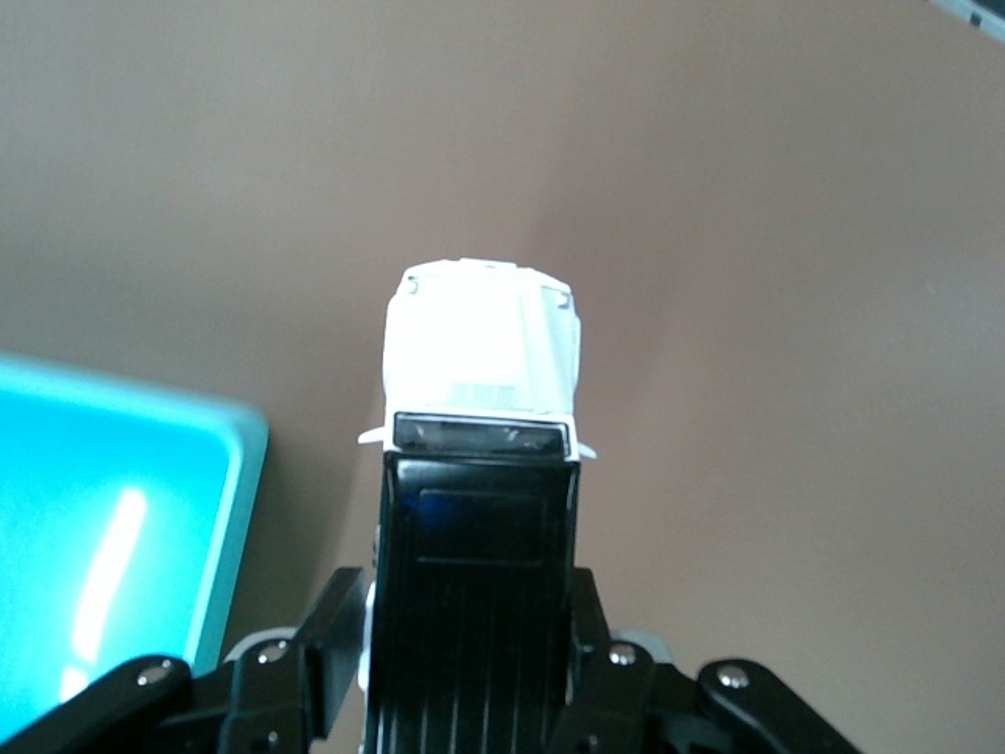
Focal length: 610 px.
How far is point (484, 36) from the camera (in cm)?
32.3
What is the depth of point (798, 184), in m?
0.36
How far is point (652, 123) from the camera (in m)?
0.34
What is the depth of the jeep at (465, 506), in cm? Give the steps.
True size ≈ 4.1 cm
Edge pixels: (382, 506), (575, 506)
Apparent size = 575 − 382 = 193 px
Distance from the camera = focal length × true size ÷ apparent size = 610 × 4.1 ÷ 193 = 13.0 cm
